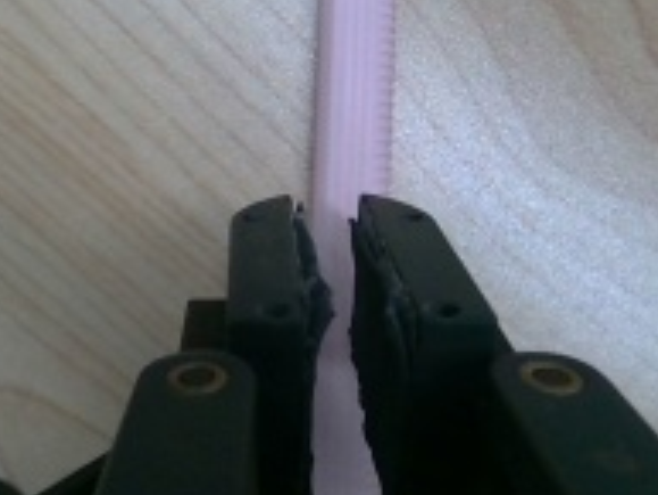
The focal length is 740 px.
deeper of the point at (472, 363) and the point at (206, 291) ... The point at (206, 291)
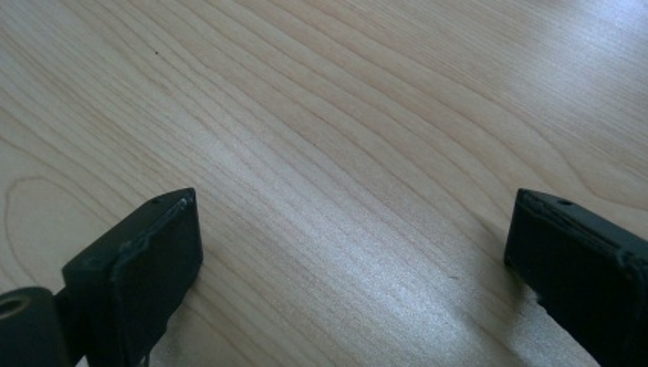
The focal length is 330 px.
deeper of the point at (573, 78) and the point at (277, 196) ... The point at (573, 78)
